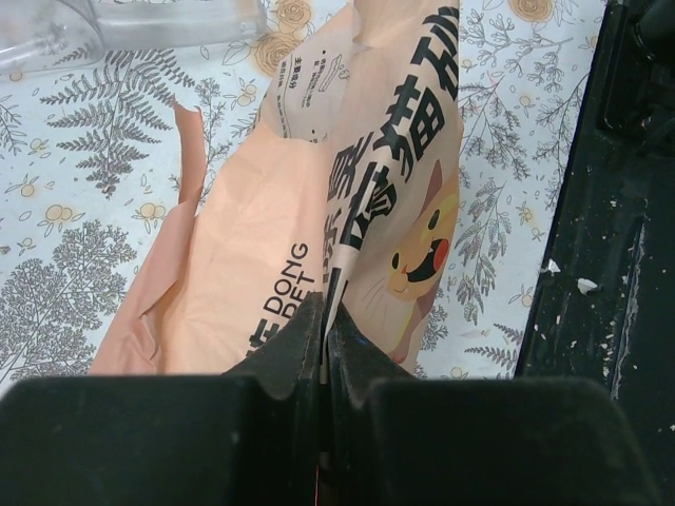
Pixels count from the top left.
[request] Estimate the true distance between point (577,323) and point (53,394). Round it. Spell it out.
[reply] thirteen inches
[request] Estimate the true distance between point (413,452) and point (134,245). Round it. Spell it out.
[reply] eleven inches
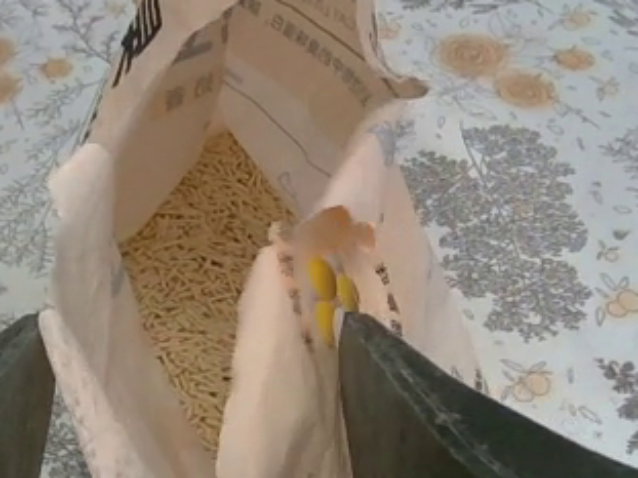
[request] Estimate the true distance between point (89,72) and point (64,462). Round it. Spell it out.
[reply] ten inches
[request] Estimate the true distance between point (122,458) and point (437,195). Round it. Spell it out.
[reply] twelve inches
